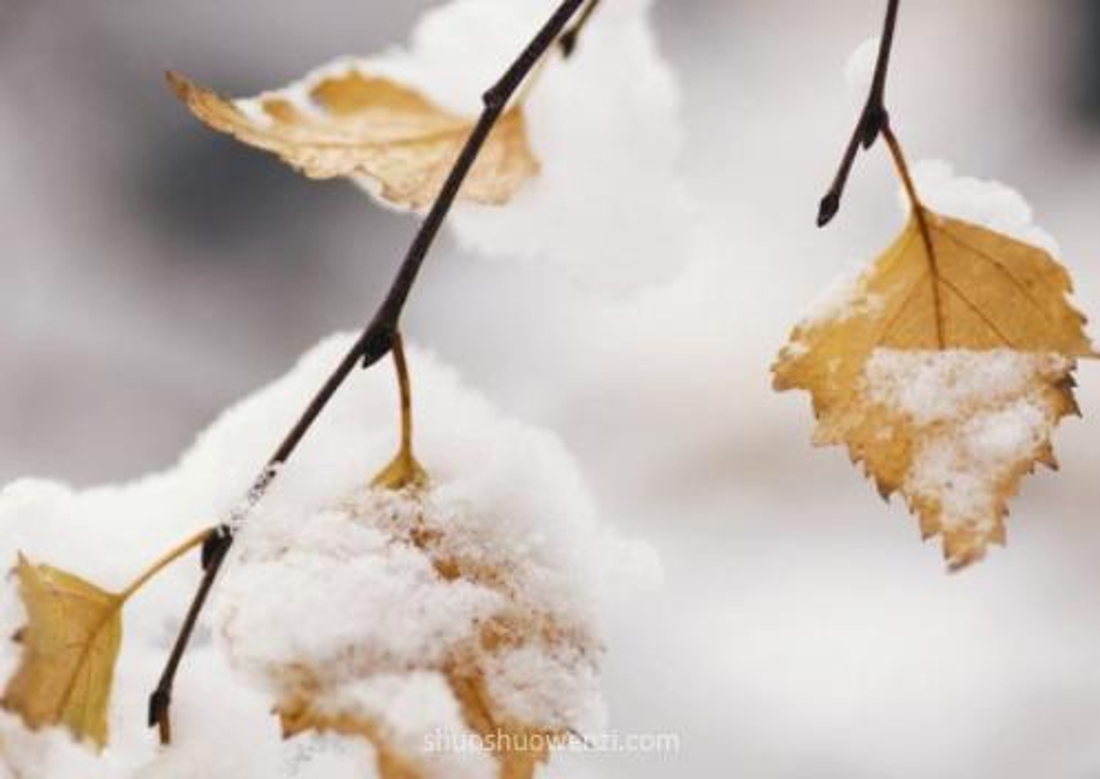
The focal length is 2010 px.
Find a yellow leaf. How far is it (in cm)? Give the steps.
Location: (372, 136)
Endpoints: (173, 87), (536, 171)
Size in the image = sqrt((536 - 173)^2 + (171 - 87)^2) = 373 px
Actual size: about 4.3 cm
Depth = focal length * actual size / size in the image = 2010 * 4.3 / 373 = 23.2 cm
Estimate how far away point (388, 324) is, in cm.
17.5
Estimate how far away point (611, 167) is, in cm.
30.7
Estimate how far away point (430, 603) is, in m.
0.173
